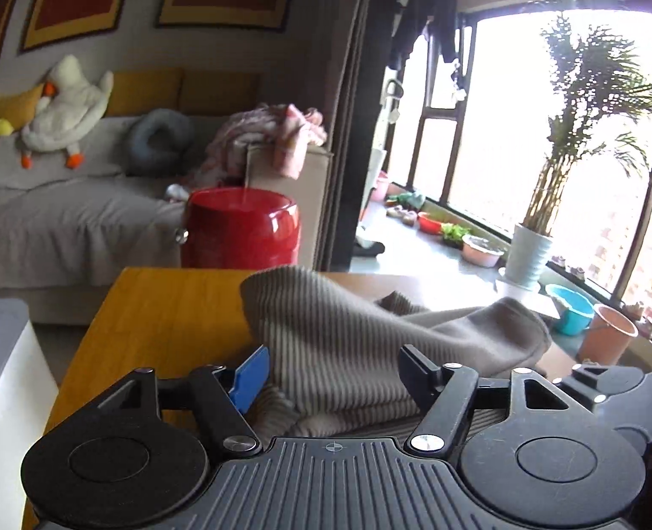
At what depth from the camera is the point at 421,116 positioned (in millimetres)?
3278

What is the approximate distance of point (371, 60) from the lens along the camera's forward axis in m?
1.19

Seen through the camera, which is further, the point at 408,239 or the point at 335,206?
the point at 408,239

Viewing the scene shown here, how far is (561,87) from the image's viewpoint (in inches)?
54.87

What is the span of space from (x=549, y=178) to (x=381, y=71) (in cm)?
124.0

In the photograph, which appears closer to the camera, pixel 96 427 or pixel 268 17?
pixel 96 427

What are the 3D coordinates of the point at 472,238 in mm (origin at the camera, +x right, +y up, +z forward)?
(1131, 212, 2285)

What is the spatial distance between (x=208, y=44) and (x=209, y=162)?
35.45 inches

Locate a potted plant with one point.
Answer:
(532,248)

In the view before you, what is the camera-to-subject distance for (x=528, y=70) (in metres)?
1.82

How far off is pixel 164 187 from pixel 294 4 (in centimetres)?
120.0

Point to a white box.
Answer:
(8, 376)

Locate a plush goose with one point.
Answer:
[64,108]

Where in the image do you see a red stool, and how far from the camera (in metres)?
(242, 231), 0.555 metres

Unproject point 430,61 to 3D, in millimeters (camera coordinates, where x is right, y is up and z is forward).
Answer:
(1144, 2263, 2882)

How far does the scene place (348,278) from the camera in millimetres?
421

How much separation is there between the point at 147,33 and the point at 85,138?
2.058 feet

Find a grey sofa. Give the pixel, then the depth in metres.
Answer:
(76,214), 0.727 metres

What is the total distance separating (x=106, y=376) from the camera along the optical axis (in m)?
0.20

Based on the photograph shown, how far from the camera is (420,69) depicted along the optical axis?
10.320 ft

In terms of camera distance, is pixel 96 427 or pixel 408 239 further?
pixel 408 239

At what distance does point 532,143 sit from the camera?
1964 millimetres
